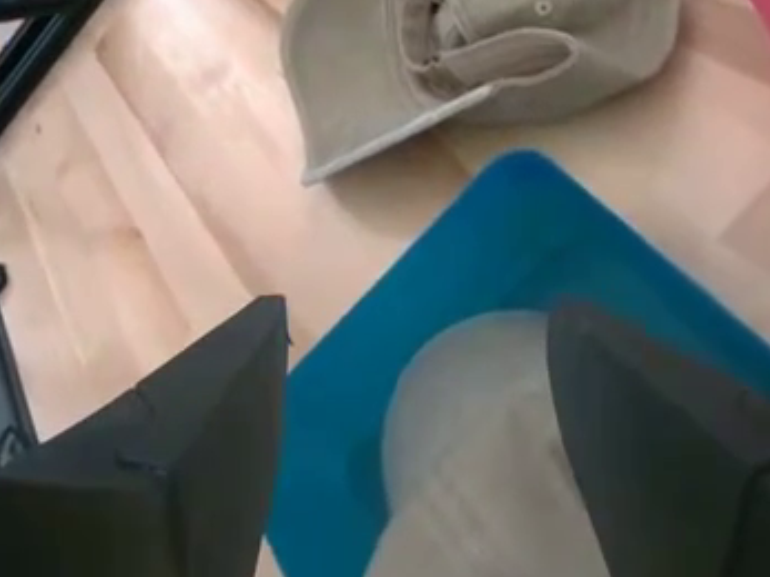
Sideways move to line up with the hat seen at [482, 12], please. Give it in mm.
54 right
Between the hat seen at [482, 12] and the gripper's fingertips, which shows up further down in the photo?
the gripper's fingertips
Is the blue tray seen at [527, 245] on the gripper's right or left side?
right
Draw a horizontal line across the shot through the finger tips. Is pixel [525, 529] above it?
no
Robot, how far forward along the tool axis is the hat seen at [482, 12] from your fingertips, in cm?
28.3
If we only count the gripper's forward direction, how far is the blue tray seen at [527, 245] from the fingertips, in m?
0.194
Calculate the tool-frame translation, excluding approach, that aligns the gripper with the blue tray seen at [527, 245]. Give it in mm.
64 right and 71 down
